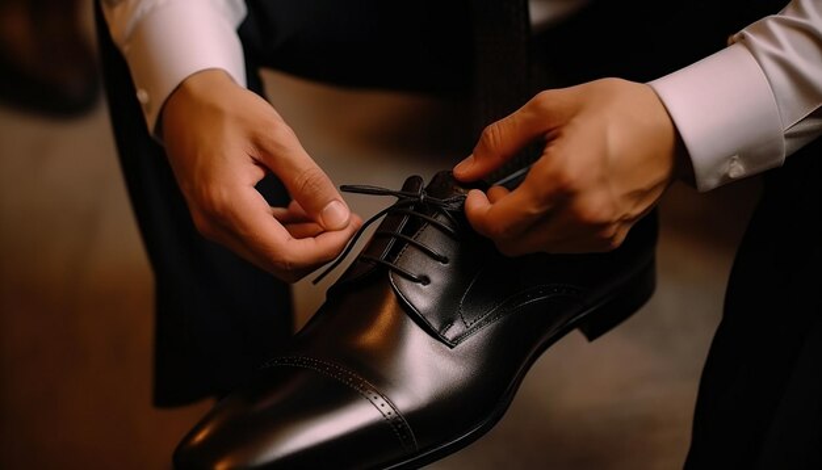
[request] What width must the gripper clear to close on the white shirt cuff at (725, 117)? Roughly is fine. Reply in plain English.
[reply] The estimated width of the white shirt cuff at (725, 117) is 70 mm.
